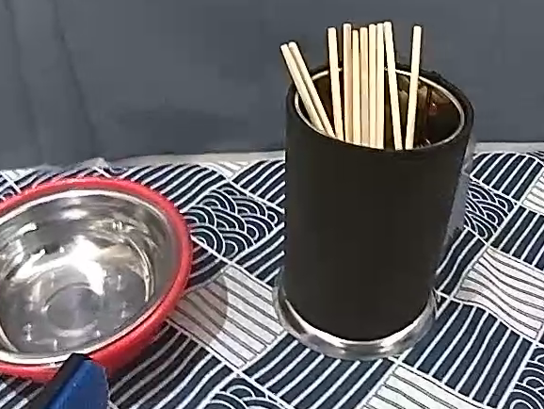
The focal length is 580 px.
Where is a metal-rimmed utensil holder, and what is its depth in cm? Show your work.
Location: (368, 213)
Edge pixels: (285, 209), (450, 218)
Apparent span = √((450 − 285)² + (218 − 209)²) = 165 px
Actual span ≈ 9.8 cm
Depth = focal length × actual span / apparent span = 580 × 9.8 / 165 = 34.4 cm
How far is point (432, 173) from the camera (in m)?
0.308
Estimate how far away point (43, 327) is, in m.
0.362
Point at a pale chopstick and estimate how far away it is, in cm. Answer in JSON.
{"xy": [410, 76], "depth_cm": 36.2}
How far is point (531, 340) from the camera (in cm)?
40.0
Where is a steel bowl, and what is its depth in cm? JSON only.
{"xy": [81, 264], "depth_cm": 39.8}
